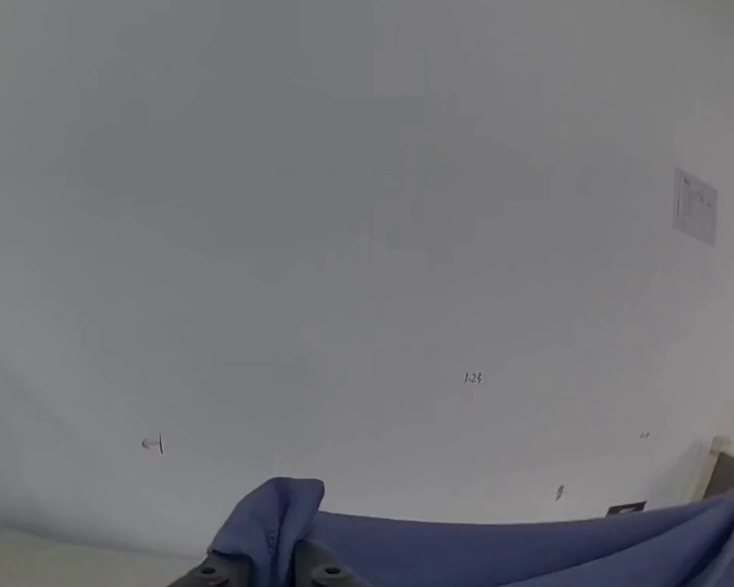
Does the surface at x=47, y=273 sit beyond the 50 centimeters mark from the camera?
yes

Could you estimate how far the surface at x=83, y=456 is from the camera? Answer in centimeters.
Looks like 74.2 centimeters.

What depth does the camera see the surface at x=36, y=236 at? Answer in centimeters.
About 69.1 centimeters.

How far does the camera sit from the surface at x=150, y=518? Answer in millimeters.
783 millimeters, roughly.

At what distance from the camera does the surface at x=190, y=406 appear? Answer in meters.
Roughly 0.790 meters from the viewpoint.

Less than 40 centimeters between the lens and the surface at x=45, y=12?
no

